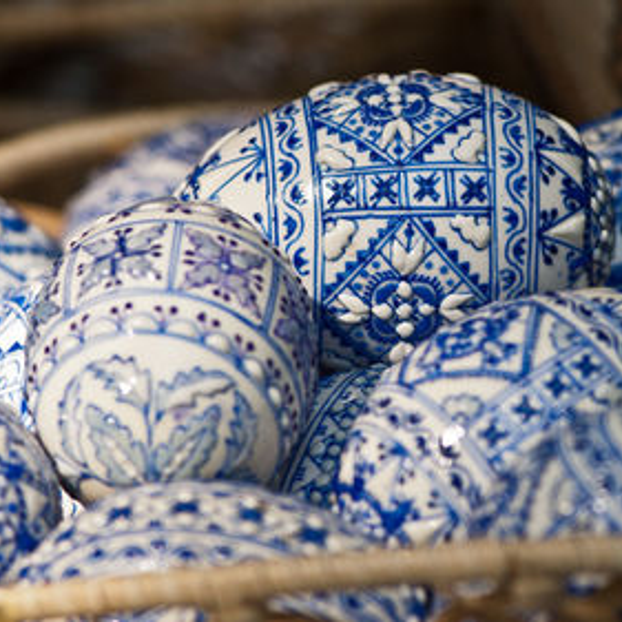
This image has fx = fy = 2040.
[request] Would you say the painted ceramic egg near (415, 204) sits under 470 mm away from the camera? Return a boolean.
[reply] True
[request] From where this photo was taken, how far away is the spot at pixel (246, 472)?
[reply] Roughly 267 mm.
[request] How far does the spot at pixel (36, 512) lie from the point of view of this shot?
[reply] Roughly 264 mm.
[request] The spot at pixel (556, 235) is how far from the camera?
[reply] Roughly 286 mm.
[request] From the camera's point of view, is the spot at pixel (306, 144) more than 200 mm away? Return a boolean.
[reply] True
[request] What is the Euclidean distance between the painted ceramic egg near (415, 204) and the spot at pixel (36, 512)?
[reply] Roughly 66 mm.
